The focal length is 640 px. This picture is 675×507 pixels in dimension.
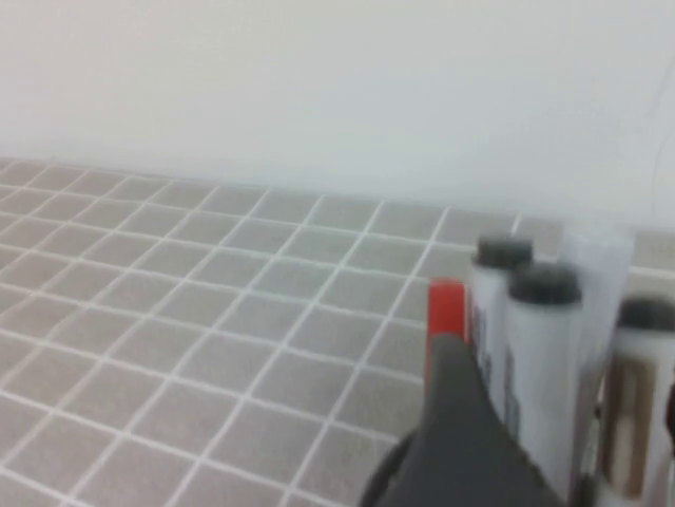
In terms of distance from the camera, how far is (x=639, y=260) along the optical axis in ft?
1.281

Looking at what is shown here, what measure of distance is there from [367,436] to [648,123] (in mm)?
246

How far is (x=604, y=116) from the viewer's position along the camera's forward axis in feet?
1.268

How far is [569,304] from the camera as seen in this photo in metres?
0.138

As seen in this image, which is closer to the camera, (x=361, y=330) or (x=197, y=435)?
(x=197, y=435)

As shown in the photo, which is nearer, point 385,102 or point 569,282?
point 569,282

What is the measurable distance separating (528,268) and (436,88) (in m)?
0.303

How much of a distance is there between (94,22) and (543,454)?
20.26 inches

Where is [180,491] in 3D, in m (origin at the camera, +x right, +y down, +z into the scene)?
(-0.069, 0.108, 0.301)

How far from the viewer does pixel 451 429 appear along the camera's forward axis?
76mm

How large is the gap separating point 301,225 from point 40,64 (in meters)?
0.306

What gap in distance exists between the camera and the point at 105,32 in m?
0.532

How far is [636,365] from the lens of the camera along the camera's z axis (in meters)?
0.147

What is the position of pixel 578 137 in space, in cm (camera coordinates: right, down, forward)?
(15.6, -7.7, 40.2)

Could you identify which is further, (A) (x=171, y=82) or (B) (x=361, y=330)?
(A) (x=171, y=82)

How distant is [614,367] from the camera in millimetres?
150

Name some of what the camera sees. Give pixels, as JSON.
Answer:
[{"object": "clear silvery shaft", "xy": [596, 265]}]

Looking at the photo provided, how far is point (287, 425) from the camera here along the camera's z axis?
0.324m
